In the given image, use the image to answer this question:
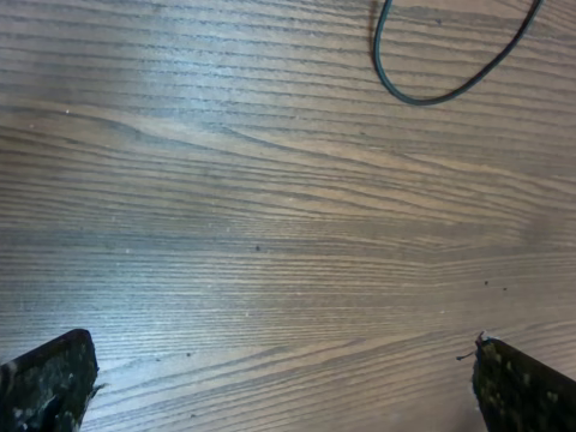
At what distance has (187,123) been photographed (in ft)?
0.776

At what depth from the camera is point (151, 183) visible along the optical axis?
239 millimetres

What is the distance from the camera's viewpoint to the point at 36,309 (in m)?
0.235

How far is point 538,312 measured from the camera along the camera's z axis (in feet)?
1.405

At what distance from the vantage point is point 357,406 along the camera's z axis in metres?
0.364

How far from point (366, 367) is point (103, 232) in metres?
0.253

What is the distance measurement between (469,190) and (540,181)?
89 millimetres

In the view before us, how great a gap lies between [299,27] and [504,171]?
0.227m

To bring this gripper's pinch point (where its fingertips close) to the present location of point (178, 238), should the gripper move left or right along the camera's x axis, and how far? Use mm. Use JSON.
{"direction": "left", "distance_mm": 71}

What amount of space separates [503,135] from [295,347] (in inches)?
9.94

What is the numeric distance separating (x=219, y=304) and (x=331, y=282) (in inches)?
3.57

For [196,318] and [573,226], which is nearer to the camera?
[196,318]

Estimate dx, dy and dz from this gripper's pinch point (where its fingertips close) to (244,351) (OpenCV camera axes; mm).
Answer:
(-33, 70, 204)

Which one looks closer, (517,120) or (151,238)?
(151,238)

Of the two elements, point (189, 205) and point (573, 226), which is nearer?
point (189, 205)

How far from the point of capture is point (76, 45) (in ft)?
0.671

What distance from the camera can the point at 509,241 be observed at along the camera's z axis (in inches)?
14.83

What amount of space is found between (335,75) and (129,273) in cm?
18.8

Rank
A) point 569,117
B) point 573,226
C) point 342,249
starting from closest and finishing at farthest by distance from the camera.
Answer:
point 342,249
point 569,117
point 573,226

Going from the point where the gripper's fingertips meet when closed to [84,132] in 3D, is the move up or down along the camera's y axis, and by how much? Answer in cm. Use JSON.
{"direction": "up", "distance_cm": 8.1}

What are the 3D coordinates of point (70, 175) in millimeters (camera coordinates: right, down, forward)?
(-124, -23, 221)

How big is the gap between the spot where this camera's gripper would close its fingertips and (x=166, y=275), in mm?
183

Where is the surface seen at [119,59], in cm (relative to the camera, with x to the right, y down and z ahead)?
(-9.3, -8.6, 21.4)

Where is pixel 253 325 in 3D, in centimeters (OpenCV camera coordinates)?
(-2.6, 8.3, 29.6)

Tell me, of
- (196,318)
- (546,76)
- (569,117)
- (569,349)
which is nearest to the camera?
(196,318)

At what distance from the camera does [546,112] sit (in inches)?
13.57

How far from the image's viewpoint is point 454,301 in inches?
14.65
